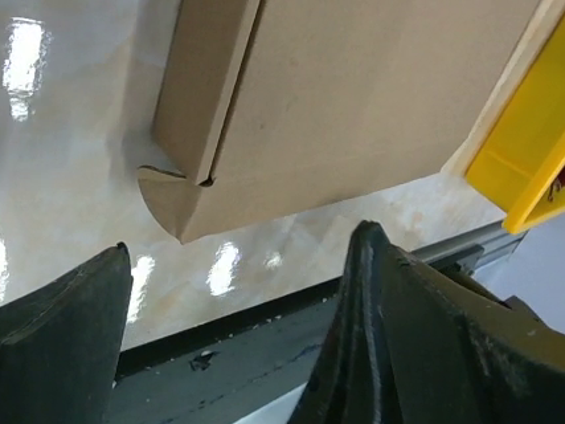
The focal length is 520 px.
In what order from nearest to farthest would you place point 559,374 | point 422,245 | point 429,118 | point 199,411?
point 559,374 < point 429,118 < point 199,411 < point 422,245

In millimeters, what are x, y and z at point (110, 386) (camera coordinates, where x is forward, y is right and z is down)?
(132, -44, 45)

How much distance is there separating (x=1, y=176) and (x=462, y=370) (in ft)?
0.459

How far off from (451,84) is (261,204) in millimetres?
117

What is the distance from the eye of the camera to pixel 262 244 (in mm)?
293

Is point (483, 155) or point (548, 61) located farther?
point (483, 155)

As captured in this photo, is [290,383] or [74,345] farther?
[290,383]

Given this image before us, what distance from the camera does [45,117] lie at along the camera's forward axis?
15.3 centimetres

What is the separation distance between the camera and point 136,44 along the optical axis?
0.524ft

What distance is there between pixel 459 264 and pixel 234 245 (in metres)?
0.392

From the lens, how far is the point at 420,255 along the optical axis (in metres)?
0.510

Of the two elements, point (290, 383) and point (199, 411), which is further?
point (290, 383)

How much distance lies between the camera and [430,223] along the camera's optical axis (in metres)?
0.482

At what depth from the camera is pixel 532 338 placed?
0.084 meters

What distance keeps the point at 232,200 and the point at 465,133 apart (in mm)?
174

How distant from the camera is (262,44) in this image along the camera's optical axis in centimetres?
15.0

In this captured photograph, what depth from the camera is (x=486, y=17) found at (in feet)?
0.767

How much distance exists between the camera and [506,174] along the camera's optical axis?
1.402 ft

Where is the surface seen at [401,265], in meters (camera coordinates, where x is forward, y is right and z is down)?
(0.129, 0.029, 0.013)

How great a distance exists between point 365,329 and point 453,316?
14.9cm

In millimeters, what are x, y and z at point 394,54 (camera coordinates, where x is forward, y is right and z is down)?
(201, 43, -61)

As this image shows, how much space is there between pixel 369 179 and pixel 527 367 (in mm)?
192

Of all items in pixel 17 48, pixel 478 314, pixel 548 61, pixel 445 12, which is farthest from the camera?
pixel 548 61
